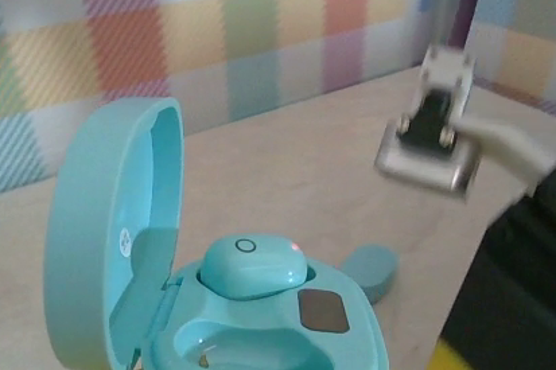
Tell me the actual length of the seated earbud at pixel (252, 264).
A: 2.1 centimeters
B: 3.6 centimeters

A

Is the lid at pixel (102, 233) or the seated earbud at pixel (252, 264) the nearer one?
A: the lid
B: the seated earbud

A

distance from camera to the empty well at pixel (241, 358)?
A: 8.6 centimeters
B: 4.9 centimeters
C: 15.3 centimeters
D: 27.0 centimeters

A

